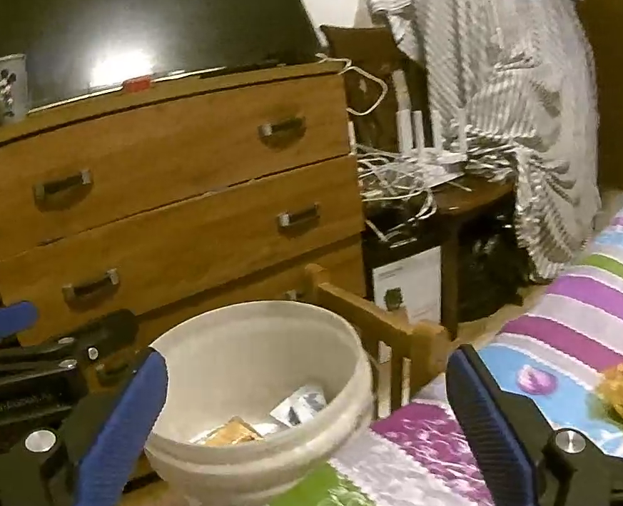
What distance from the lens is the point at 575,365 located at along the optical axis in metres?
0.370

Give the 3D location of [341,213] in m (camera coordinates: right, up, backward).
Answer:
(0.066, 0.088, -0.962)

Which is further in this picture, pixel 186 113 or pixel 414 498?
pixel 186 113

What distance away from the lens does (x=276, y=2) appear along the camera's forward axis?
3.455ft

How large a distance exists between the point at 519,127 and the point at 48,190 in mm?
1276

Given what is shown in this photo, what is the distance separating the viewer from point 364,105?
4.328 ft

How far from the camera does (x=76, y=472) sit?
7.0cm

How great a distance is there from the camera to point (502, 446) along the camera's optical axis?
83 millimetres

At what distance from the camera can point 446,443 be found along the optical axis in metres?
0.317

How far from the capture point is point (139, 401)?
10.0cm

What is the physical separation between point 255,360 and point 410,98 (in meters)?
1.211

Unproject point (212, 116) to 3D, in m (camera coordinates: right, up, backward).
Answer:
(-0.180, 0.246, -0.755)

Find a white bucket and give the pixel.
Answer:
(350,353)

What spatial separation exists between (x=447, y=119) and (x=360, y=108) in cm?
28.7

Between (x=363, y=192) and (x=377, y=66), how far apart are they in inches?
22.63

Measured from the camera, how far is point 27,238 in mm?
618

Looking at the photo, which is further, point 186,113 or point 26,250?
point 186,113
